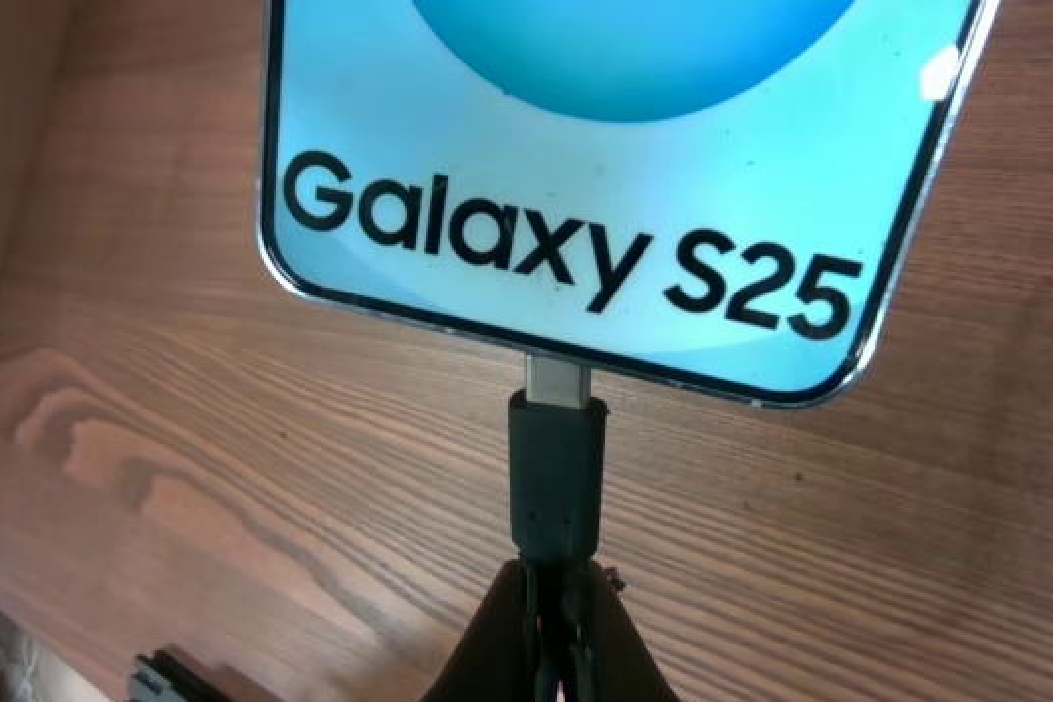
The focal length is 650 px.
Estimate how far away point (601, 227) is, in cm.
6.6
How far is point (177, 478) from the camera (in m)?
0.495
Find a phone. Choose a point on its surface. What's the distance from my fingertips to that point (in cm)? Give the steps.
Where the fingertips would meet: pixel (551, 591), depth ≈ 9.5 cm
Phone: pixel (591, 181), depth ≈ 6.5 cm
Ahead = object depth - fingertip depth = 6.5 - 9.5 = -3.0 cm
Right of the fingertips ≈ 0.4 cm
Down from the fingertips ≈ -5.2 cm
Straight-line distance = √(ahead² + right² + down²) = √((-3.0)² + 0.4² + (-5.2)²) = 6.0 cm
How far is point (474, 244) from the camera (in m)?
0.069
